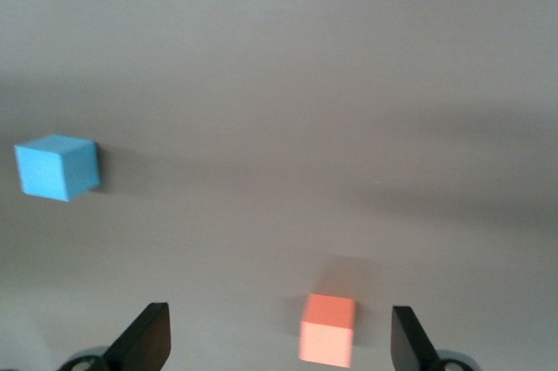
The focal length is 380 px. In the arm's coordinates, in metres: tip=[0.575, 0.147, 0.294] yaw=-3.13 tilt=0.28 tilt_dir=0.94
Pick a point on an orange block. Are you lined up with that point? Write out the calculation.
Orange block: pixel (327, 327)
Going straight down, the gripper lands at: (338, 143)
Error right in the picture: about -0.007 m
Error up in the picture: about -0.223 m
Picture right, in the arm's axes = (cos(yaw), sin(yaw)) = (cos(-3.13), sin(-3.13)) = (-1.000, -0.012)
Picture up, in the arm's axes = (-sin(yaw), cos(yaw)) = (0.012, -1.000)
Move = error right * picture right + error up * picture up = -0.007 * (-1.000, -0.012) + (-0.223) * (0.012, -1.000) = (0.004, 0.223) m
Target = tip + move = (0.575, 0.147) + (0.004, 0.223) = (0.579, 0.370) m
Distance to move = sqrt(0.004^2 + 0.223^2) = 0.223 m
Lined up (within 0.02 m)? 0.223 >= 0.02, so no
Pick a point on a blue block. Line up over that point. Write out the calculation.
Blue block: pixel (58, 165)
Going straight down, the gripper lands at: (338, 143)
Error right in the picture: about -0.330 m
Error up in the picture: about -0.021 m
Picture right, in the arm's axes = (cos(yaw), sin(yaw)) = (cos(-3.13), sin(-3.13)) = (-1.000, -0.012)
Picture up, in the arm's axes = (-sin(yaw), cos(yaw)) = (0.012, -1.000)
Move = error right * picture right + error up * picture up = -0.330 * (-1.000, -0.012) + (-0.021) * (0.012, -1.000) = (0.330, 0.025) m
Target = tip + move = (0.575, 0.147) + (0.330, 0.025) = (0.905, 0.172) m
Distance to move = sqrt(0.330^2 + 0.025^2) = 0.331 m
Lined up before the move (within 0.02 m)? 0.331 >= 0.02, so no
